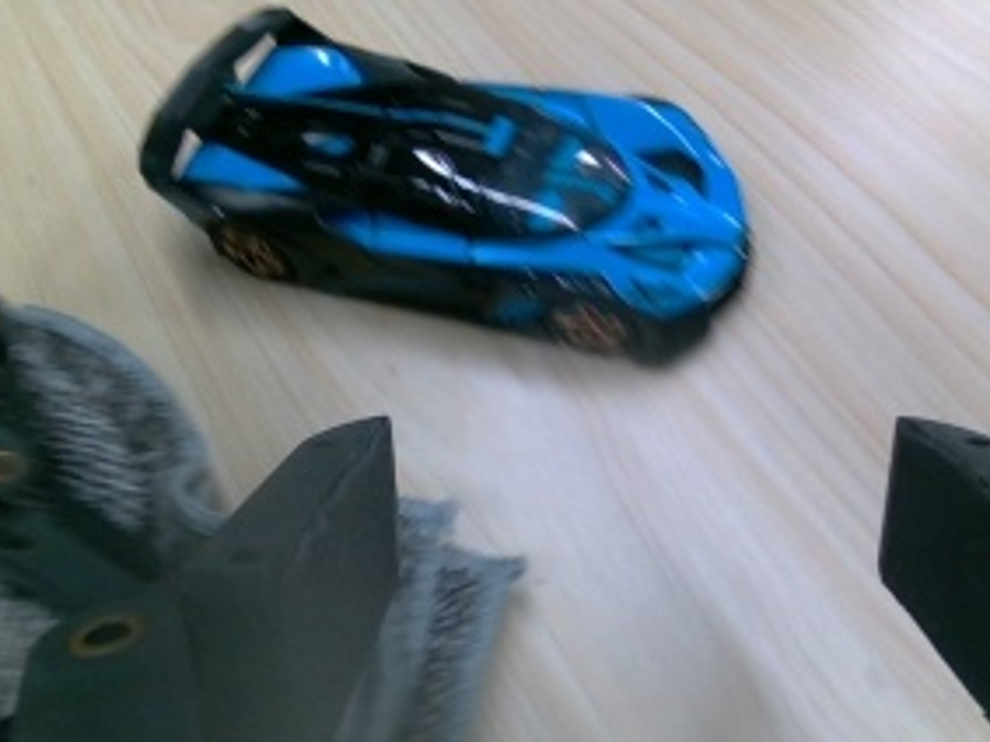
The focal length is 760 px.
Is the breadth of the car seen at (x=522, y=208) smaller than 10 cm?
yes
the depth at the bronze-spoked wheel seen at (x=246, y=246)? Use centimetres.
roughly 19.6 cm
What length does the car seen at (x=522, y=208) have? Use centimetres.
roughly 15.1 cm
